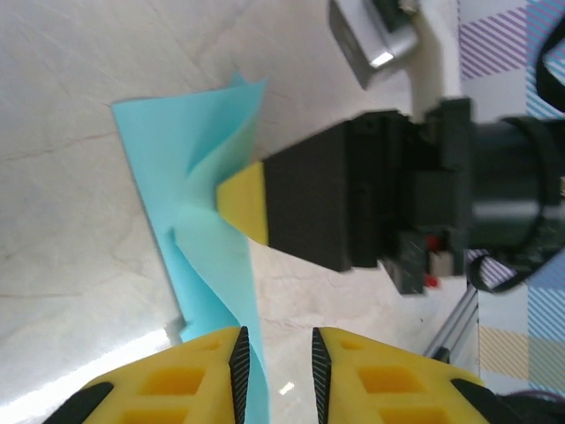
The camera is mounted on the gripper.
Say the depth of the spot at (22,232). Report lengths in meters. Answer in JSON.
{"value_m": 0.111}
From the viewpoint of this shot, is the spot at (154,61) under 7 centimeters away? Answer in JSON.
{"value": false}
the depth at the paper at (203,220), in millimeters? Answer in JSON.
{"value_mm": 164}
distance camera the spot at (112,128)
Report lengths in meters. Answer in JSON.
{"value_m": 0.132}
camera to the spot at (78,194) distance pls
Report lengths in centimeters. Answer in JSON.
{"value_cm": 12.3}
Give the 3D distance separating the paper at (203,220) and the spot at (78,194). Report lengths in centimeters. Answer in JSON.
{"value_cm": 5.5}
